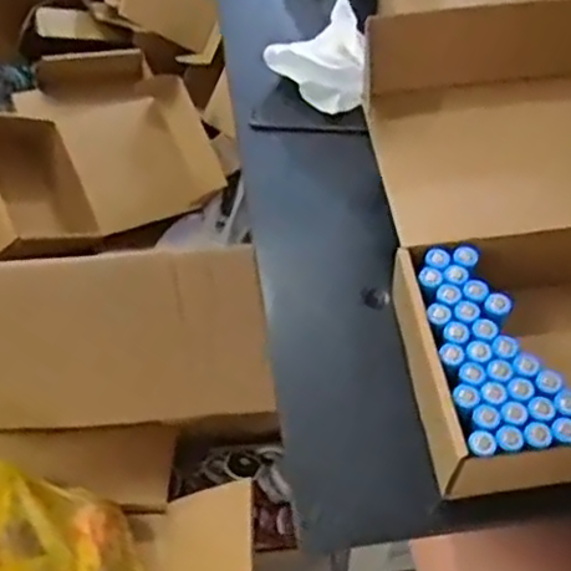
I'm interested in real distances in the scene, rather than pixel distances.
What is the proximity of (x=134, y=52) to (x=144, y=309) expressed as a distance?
41.9 cm

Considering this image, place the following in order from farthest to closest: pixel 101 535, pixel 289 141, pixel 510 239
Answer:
pixel 101 535 → pixel 289 141 → pixel 510 239

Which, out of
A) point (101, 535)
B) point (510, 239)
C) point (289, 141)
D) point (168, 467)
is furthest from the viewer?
point (168, 467)

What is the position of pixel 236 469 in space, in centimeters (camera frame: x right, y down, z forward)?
(-6.8, 25.9, 112.6)

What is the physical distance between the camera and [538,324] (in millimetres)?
493

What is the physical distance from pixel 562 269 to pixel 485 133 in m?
0.102

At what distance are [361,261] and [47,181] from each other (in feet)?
1.909

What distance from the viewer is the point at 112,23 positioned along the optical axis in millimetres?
1209

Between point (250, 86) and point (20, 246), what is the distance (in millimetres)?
398

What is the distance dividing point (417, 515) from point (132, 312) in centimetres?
51.2

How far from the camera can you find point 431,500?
0.424 metres

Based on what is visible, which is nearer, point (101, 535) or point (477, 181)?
point (477, 181)

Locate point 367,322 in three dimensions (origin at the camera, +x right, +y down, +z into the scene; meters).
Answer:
(0.050, 0.023, 0.495)

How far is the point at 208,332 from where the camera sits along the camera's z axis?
0.874 metres

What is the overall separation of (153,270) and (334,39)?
332 millimetres

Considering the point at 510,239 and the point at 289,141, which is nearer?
the point at 510,239

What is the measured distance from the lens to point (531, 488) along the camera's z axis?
1.396 feet

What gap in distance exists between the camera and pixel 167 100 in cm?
106.9

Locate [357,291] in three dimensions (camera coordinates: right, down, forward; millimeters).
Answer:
(45, 5, 507)

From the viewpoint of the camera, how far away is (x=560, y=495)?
0.432 meters

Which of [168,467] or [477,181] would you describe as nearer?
[477,181]

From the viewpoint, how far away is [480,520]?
0.427 m

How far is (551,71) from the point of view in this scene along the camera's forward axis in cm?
54.0
